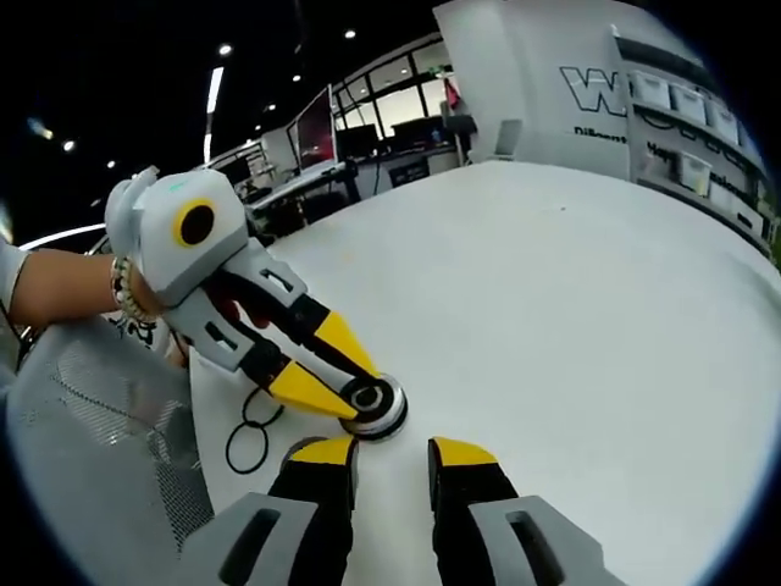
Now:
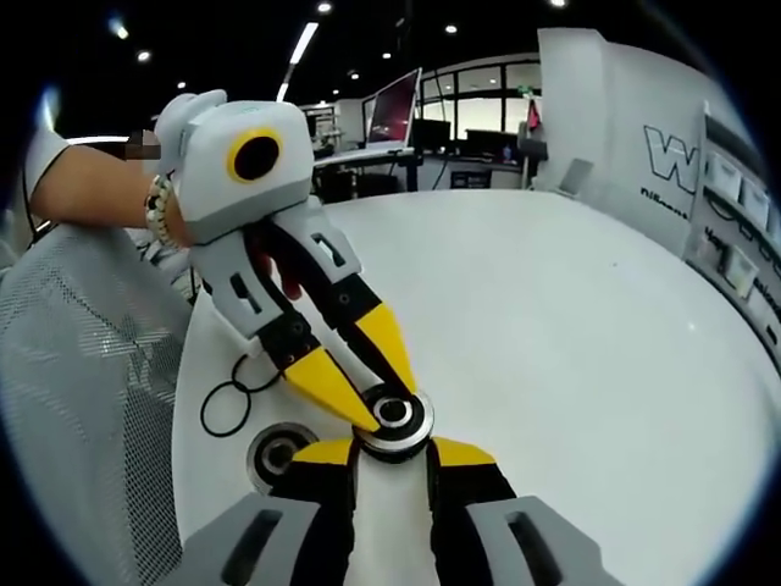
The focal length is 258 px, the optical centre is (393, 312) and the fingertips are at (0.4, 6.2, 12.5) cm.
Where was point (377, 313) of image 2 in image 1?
[329, 320]
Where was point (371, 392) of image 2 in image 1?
[346, 388]
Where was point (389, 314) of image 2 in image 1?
[340, 319]
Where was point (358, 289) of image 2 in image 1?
[308, 306]
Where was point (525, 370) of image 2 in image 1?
[493, 333]
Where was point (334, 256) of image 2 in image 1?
[284, 285]
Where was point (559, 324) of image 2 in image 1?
[517, 282]
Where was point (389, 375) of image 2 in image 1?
[354, 368]
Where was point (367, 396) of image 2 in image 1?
[343, 391]
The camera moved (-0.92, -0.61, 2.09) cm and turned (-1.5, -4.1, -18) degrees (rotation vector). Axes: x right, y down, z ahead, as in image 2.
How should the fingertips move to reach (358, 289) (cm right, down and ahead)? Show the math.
In image 1: (308, 306)
Lens distortion: too large to triangulate
Depth: about 13.1 cm
Right of the camera = (x - centre x) * depth / focal length = (358 - 393) * 13.1 / 258 = -1.8 cm
Down from the camera = (y - centre y) * depth / focal length = (289 - 312) * 13.1 / 258 = -1.2 cm
From the fingertips = (right, down, depth) - fingertips = (-1.8, -1.2, 13.1) - (0.4, 6.2, 12.5) = (-2.2, -7.4, 0.6) cm
Would closing now pinch that exact spot? no
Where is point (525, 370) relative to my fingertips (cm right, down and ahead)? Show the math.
In image 1: (493, 333)
Lens distortion: too large to triangulate
Depth: about 16.4 cm
Right of the camera: about 9.4 cm
Down from the camera: about 4.1 cm
From the fingertips = (right, down, depth) - fingertips = (9.4, 4.1, 16.4) - (0.4, 6.2, 12.5) = (9.0, -2.1, 3.9) cm
Would closing now pinch that exact spot? no
